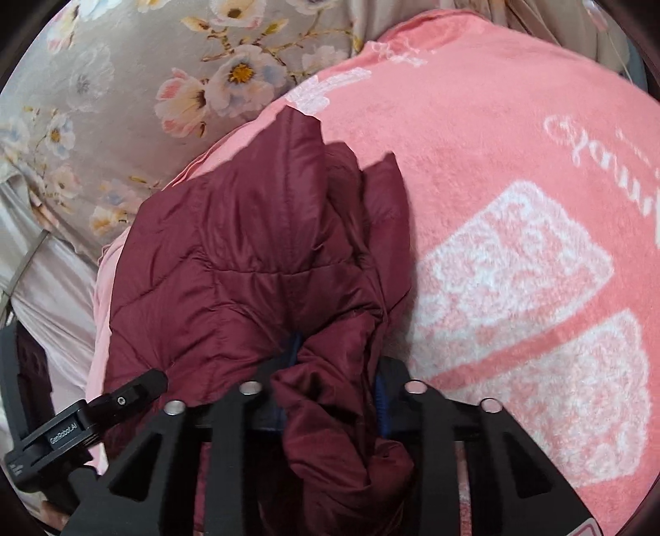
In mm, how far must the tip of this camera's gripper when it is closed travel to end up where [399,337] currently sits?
36

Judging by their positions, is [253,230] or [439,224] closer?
[253,230]

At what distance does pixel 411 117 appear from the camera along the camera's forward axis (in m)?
0.236

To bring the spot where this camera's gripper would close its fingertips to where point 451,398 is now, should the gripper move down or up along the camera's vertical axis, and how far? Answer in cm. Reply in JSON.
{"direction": "down", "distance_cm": 2.1}

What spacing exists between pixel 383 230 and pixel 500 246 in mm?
70

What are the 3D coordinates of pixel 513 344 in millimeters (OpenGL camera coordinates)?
(87, -32, -96)

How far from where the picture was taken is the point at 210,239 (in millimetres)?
129

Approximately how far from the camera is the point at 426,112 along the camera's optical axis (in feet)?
0.744

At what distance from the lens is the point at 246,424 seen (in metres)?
0.061

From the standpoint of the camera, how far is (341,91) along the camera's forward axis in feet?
1.331

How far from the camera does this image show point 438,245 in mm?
146

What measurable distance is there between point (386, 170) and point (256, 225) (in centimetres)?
10.1

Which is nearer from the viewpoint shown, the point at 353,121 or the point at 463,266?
the point at 463,266

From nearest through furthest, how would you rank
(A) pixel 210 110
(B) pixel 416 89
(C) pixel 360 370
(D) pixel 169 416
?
(D) pixel 169 416
(C) pixel 360 370
(B) pixel 416 89
(A) pixel 210 110

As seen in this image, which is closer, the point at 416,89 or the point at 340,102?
the point at 416,89

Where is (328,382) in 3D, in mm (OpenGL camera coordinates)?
(-1, -38, -87)

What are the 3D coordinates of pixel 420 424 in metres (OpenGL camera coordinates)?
(0.025, -0.042, -0.060)

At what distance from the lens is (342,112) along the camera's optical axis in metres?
0.338

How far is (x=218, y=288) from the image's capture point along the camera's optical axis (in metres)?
0.123

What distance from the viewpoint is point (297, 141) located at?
0.364 feet

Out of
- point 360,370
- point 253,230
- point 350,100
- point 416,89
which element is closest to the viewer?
point 360,370

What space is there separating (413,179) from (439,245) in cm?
6.8

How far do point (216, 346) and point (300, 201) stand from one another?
0.079 metres

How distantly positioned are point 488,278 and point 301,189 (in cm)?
10.6

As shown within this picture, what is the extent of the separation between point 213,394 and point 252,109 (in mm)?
748

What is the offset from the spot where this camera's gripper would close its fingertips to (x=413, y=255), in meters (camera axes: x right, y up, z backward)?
(0.050, 0.049, -0.023)

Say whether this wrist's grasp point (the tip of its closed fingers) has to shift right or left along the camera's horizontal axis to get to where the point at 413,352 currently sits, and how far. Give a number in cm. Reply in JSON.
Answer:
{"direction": "right", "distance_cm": 4.1}
